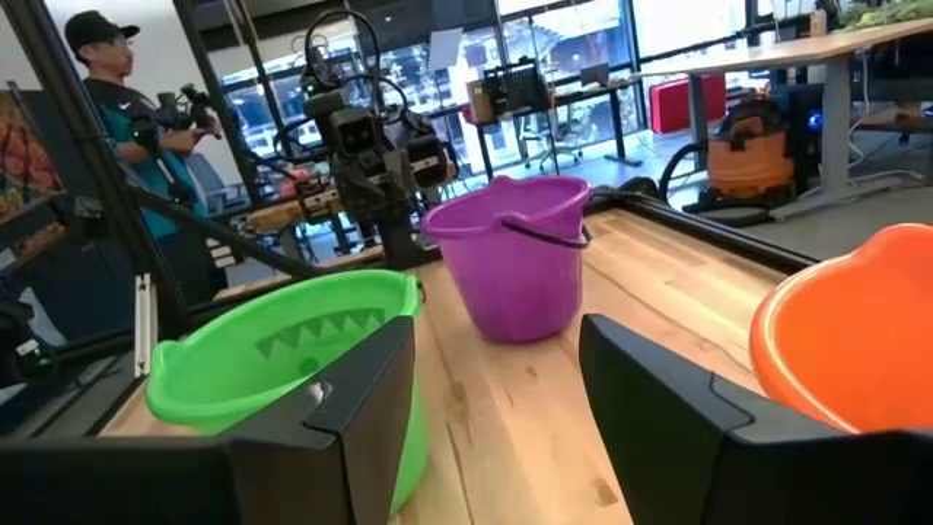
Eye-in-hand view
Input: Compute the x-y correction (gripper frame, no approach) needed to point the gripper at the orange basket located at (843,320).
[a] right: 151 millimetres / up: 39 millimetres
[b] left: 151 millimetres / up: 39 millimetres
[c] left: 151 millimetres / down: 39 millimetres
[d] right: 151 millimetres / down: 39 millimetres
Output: d
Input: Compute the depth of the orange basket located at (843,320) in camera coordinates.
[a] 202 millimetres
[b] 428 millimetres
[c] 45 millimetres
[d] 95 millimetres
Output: a
